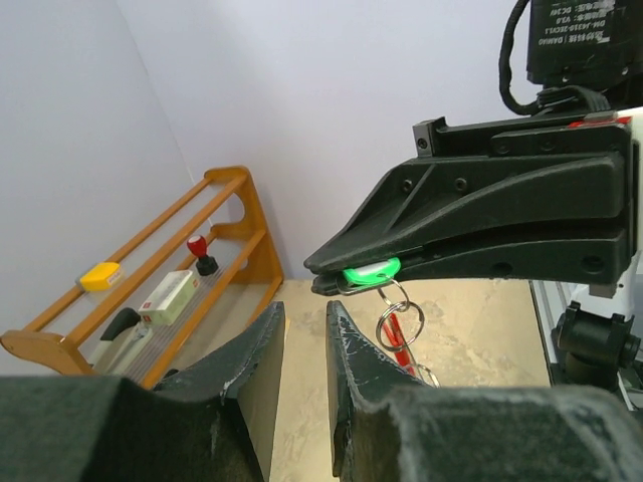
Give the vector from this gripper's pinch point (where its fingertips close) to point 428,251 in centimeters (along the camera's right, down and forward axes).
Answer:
(5.2, -2.2, 1.9)

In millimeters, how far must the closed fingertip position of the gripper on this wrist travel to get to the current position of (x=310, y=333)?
665

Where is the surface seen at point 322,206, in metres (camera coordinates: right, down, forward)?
(-0.010, -0.086, 0.880)

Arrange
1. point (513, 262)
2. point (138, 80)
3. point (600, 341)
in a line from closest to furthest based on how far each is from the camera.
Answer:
point (513, 262) < point (600, 341) < point (138, 80)

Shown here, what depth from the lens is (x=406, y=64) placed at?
2.213 ft

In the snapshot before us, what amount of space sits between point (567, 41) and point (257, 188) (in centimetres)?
76.3

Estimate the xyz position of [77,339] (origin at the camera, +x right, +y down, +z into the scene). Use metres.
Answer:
(-0.286, 0.110, 0.445)

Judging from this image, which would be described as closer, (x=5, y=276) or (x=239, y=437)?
(x=239, y=437)

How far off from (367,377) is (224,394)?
0.03 m

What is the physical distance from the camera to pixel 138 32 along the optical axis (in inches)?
30.71

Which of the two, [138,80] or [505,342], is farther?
[138,80]

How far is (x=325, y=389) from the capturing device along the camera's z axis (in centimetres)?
67.2

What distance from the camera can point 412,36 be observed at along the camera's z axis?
2.132 feet

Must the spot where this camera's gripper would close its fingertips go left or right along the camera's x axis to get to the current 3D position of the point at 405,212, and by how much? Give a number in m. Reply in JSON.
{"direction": "right", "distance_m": 0.044}

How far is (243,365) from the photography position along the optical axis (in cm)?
8.5

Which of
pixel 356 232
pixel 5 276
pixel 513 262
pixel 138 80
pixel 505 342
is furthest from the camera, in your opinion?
pixel 138 80

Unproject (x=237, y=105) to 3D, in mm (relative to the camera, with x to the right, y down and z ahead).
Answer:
(-184, -287, 806)

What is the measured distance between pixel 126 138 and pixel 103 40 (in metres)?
0.18

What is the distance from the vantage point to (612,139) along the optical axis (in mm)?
139

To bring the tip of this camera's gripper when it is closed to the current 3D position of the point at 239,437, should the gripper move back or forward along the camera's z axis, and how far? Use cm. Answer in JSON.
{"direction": "back", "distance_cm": 8.1}

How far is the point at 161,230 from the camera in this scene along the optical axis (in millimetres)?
682

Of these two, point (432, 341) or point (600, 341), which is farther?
point (432, 341)

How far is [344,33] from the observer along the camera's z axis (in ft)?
2.22

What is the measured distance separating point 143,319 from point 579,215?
0.66 metres

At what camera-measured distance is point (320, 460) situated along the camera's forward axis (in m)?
0.57

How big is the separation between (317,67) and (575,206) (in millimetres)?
665

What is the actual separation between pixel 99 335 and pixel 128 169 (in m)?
0.34
